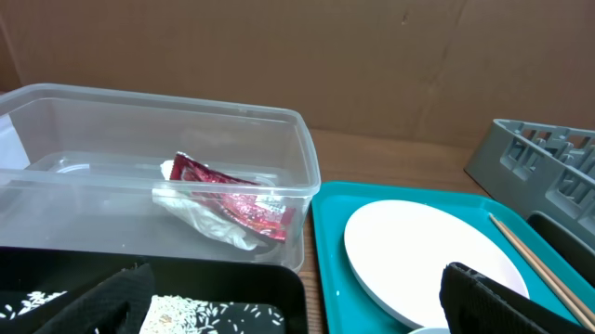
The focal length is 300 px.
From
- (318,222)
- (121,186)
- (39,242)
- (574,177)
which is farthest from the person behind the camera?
(574,177)

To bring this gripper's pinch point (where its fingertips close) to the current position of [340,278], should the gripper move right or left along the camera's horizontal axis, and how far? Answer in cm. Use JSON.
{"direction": "right", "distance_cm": 4.3}

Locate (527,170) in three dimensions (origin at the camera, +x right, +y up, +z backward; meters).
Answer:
(0.342, -0.003, -0.446)

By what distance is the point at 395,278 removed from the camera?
0.307 metres

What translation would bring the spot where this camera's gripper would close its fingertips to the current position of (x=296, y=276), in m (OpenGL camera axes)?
(-0.001, -0.055, -0.150)

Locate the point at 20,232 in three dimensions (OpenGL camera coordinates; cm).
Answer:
(-21.8, -5.1, -23.5)

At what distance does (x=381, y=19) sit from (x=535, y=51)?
0.312 m

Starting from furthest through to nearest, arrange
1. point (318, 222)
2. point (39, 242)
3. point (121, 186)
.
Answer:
1. point (318, 222)
2. point (39, 242)
3. point (121, 186)

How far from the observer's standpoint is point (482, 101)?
61.7 cm

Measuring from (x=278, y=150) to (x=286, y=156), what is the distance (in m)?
0.015

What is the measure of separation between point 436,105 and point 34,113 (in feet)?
2.126

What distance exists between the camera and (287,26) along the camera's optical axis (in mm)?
528

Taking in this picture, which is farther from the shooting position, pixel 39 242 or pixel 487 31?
pixel 487 31

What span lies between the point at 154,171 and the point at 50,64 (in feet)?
1.225

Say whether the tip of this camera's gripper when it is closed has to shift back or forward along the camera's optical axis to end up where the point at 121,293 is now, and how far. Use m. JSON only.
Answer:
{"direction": "back", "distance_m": 0.017}

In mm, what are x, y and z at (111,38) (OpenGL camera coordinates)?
(-337, 233, -536)

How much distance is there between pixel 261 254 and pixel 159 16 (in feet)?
1.528

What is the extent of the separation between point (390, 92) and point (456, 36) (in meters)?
0.149

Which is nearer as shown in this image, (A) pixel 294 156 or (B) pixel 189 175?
(B) pixel 189 175

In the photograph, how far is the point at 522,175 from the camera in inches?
17.80

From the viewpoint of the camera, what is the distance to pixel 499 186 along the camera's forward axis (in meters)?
0.487

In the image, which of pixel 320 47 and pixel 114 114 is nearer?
pixel 114 114

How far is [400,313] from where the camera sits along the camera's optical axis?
0.261 metres

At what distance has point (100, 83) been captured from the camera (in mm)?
578

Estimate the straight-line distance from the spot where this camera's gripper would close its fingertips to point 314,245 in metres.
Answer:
0.253

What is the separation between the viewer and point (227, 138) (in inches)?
15.72

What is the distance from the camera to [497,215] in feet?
1.448
